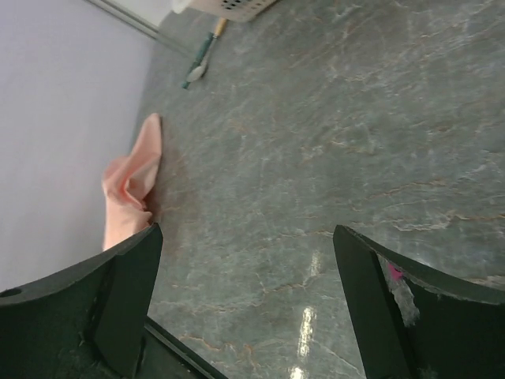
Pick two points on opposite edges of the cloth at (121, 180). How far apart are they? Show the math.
Actual span ≈ 9.0 cm
Opposite edges: (102, 177), (153, 185)
Span in the image = √((153 − 102)² + (185 − 177)²) = 52 px
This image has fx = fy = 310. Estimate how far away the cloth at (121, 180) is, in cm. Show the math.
Depth = focal length × actual span ÷ span in the image = 310 × 9.0 ÷ 52 = 53.7 cm
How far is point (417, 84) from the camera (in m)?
0.245
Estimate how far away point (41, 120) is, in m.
0.744
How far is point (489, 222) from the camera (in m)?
0.189
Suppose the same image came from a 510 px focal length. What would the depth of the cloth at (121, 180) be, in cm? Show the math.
Depth = focal length × actual span ÷ span in the image = 510 × 9.0 ÷ 52 = 88.3 cm
